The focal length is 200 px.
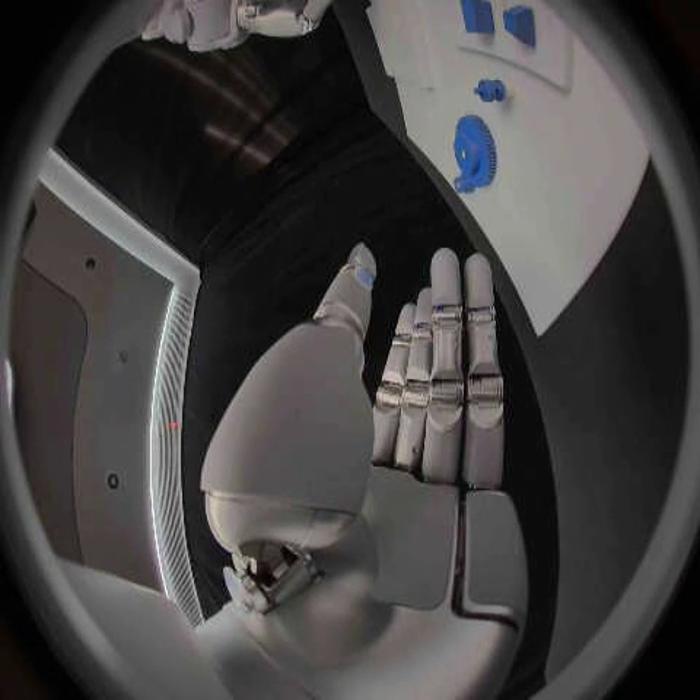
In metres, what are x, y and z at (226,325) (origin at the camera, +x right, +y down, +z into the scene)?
(-0.971, -0.162, 1.348)

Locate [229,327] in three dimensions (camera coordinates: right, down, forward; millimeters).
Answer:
(-926, -149, 1326)

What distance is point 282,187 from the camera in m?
1.483

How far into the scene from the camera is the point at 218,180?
1185 millimetres

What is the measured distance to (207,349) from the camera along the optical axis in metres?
1.392

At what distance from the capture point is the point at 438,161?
0.799ft

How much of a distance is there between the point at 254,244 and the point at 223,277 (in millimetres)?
412

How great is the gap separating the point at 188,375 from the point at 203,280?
0.874 meters

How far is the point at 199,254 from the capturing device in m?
1.688

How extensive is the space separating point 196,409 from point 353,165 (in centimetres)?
195.0

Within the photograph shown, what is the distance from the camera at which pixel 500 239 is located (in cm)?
17.0

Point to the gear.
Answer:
[473, 146]

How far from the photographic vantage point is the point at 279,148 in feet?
3.876

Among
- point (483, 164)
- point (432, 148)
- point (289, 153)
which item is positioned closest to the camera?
point (483, 164)

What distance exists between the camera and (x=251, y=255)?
56.81 inches

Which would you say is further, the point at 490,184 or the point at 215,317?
the point at 215,317

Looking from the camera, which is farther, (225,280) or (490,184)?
(225,280)

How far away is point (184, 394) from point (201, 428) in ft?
1.473
